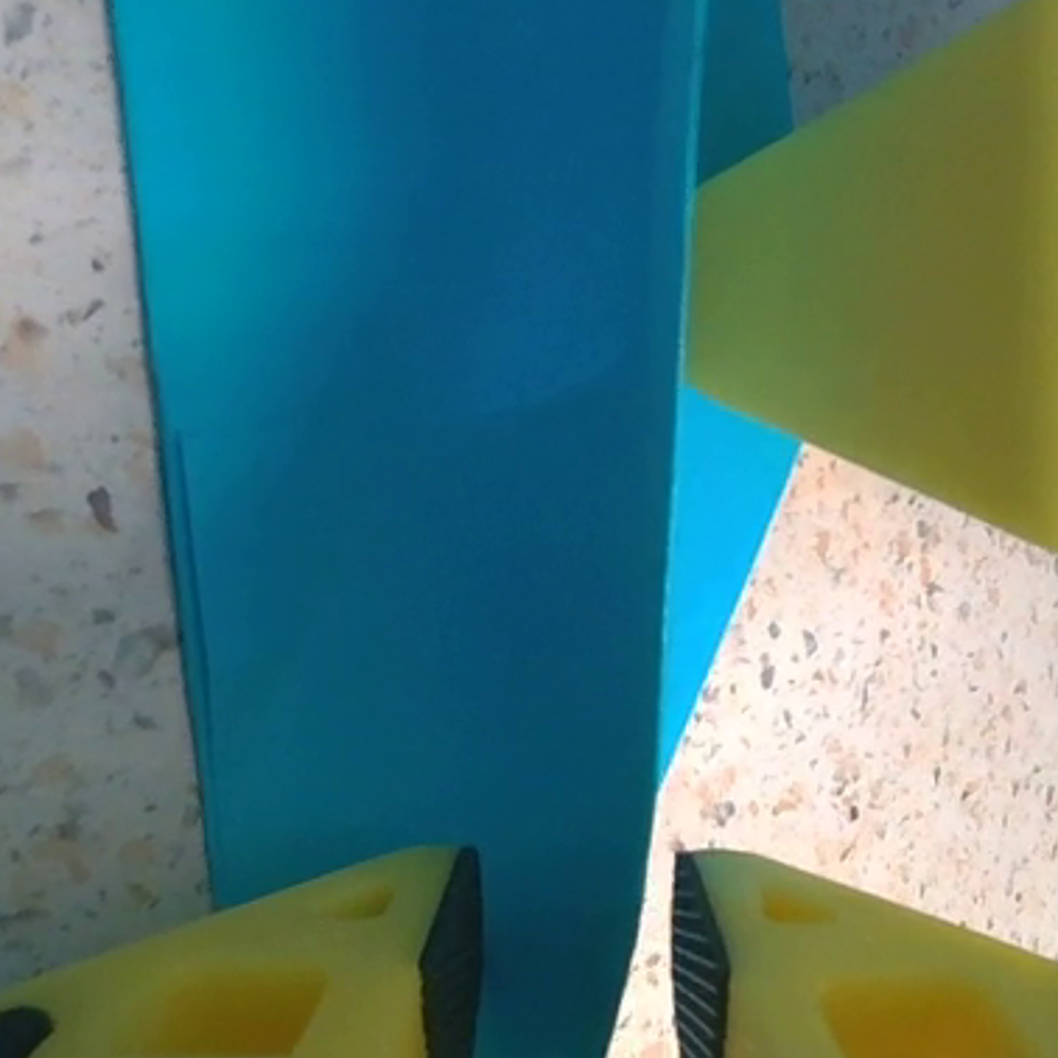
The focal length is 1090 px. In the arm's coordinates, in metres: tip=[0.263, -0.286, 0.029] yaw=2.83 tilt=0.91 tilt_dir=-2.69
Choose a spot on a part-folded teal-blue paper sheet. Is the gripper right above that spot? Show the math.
Part-folded teal-blue paper sheet: pixel (435, 68)
Going straight down, the gripper lands at: (577, 899)
Offset right in the picture ~ -0.014 m
Offset up in the picture ~ 0.071 m
Picture right, in the arm's axes = (cos(yaw), sin(yaw)) = (cos(2.83), sin(2.83)) = (-0.952, 0.307)
Picture up, in the arm's axes = (-sin(yaw), cos(yaw)) = (-0.307, -0.952)
Move = offset right * picture right + offset up * picture up = -0.014 * (-0.952, 0.307) + 0.071 * (-0.307, -0.952) = (-0.008, -0.072) m
Goal = tip + move = (0.263, -0.286) + (-0.008, -0.072) = (0.255, -0.358) m
Length of the move = sqrt((-0.008)**2 + (-0.072)**2) = 0.072 m
Lined up (within 0.02 m)? 0.072 >= 0.02, so no
